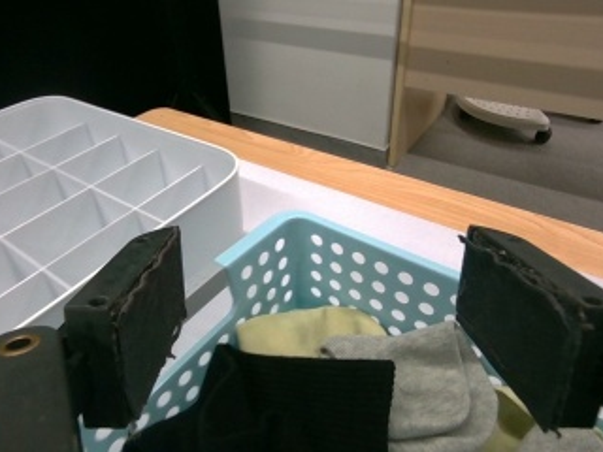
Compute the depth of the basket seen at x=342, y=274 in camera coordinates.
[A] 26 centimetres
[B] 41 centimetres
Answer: A
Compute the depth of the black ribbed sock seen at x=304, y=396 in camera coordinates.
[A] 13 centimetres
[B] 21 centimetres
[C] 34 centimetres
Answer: B
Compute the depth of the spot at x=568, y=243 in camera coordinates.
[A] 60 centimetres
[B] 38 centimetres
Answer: B
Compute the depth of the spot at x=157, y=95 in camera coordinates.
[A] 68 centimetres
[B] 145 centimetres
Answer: B
